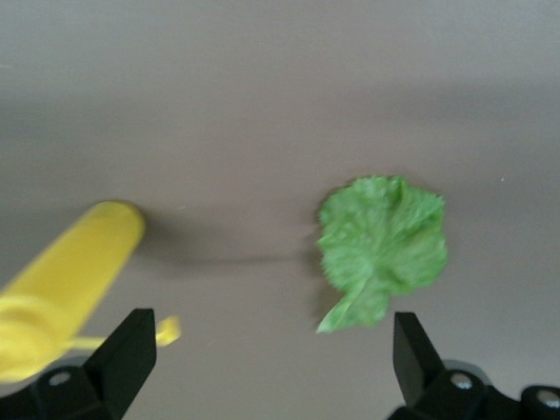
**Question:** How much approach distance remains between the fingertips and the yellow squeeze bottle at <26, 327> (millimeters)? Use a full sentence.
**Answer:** The remaining forward travel before the fingers are even with the yellow squeeze bottle at <26, 327> is 42 mm.

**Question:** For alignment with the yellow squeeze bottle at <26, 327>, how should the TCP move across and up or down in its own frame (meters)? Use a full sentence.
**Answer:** The in-plane displacement from the gripper axis to the yellow squeeze bottle at <26, 327> amounts to 0.131 m to the left and 0.025 m down.

